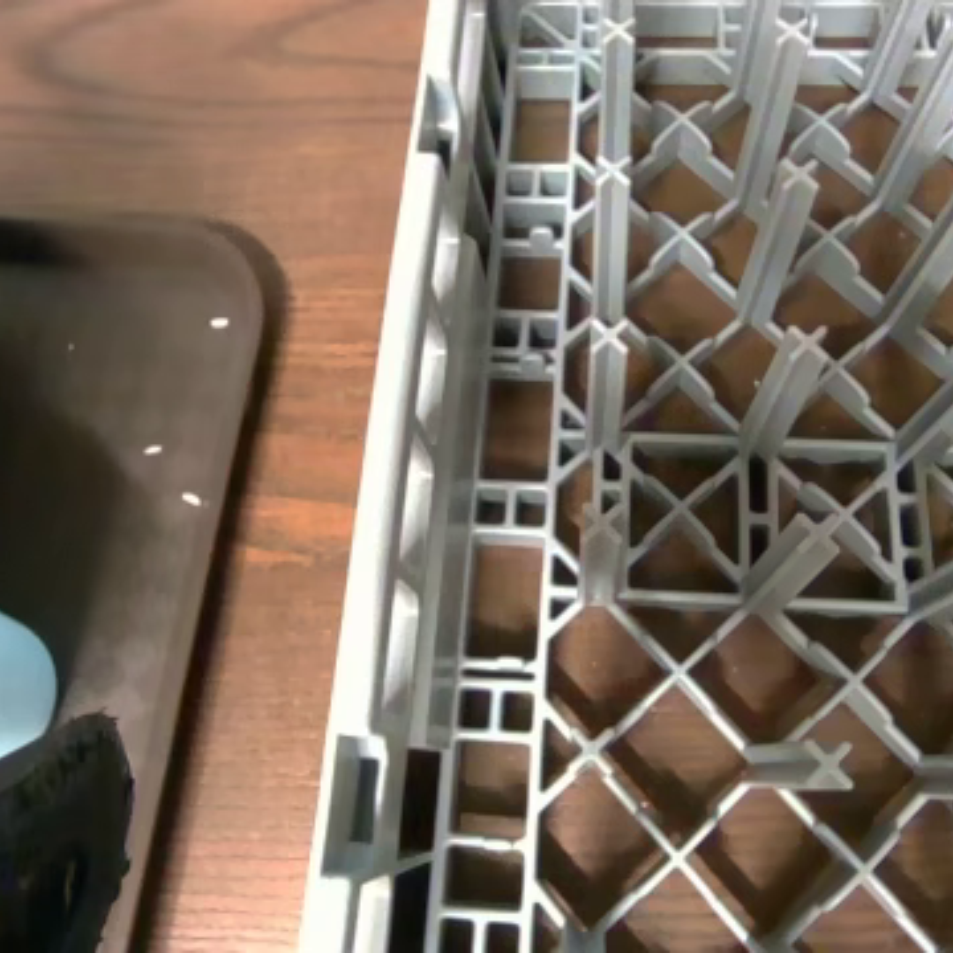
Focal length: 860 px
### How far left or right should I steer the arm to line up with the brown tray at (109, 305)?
Left: 6.8 inches.

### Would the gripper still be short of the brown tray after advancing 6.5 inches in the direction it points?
Yes.

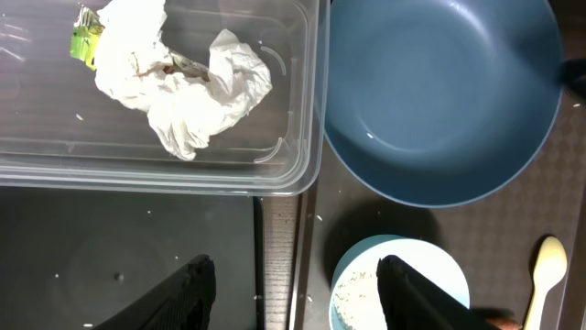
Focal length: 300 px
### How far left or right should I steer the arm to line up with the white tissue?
Left: 2.7 inches.

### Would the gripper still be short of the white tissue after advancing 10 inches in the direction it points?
No.

